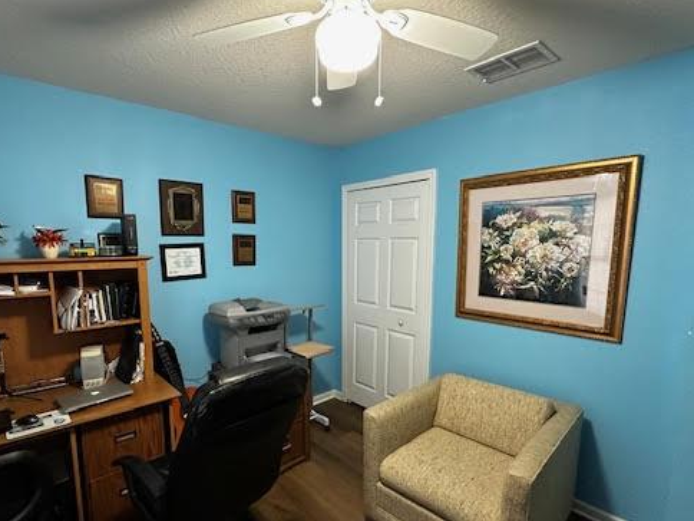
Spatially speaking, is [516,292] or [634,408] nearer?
[634,408]

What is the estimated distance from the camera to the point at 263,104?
7.81ft

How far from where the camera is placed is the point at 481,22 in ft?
5.27

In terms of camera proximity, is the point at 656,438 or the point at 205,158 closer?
the point at 656,438

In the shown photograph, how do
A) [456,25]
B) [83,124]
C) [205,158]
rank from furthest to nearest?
[205,158]
[83,124]
[456,25]

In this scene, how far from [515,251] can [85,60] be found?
248 centimetres

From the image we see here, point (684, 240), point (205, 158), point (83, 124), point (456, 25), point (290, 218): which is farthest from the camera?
point (290, 218)

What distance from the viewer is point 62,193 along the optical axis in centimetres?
207

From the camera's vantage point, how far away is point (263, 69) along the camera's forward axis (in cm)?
193

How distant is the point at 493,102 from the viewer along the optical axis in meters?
2.46

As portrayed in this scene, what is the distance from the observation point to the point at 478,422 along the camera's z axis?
6.90ft

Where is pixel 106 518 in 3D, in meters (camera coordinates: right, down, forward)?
(-1.19, 1.28, 1.68)

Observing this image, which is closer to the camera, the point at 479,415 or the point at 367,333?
the point at 479,415

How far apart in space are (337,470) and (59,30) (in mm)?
2728

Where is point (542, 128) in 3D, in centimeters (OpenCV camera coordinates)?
(111, -74, 227)

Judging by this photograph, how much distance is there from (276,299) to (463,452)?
5.99ft

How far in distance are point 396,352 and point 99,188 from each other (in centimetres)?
238

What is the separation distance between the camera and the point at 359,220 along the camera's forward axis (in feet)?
10.9

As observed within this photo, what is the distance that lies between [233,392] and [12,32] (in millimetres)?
1723

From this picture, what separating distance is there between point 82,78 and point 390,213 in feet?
6.99

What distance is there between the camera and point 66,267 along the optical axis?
1779 millimetres

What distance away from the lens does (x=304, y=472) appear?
7.74 ft

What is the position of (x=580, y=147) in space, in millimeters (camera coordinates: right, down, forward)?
(1240, -591, 2132)
